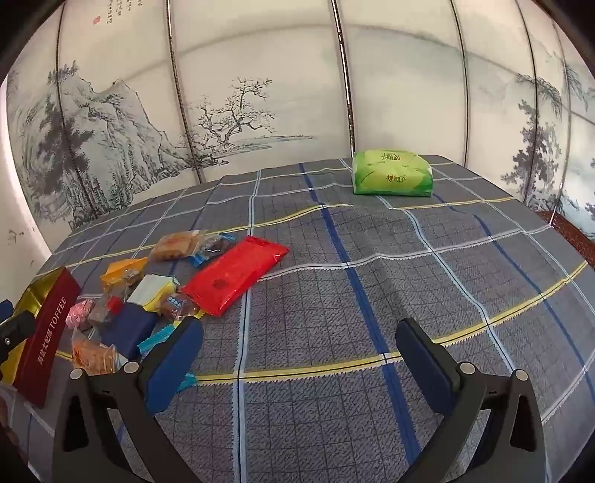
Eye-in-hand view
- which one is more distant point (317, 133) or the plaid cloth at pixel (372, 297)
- point (317, 133)
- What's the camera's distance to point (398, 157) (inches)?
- around 13.4 in
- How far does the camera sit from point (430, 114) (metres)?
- around 0.575 m
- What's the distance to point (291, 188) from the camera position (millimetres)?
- around 416 mm
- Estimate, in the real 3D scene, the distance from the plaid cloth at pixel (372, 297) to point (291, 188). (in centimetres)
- around 28.6 cm
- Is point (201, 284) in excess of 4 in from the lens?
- yep
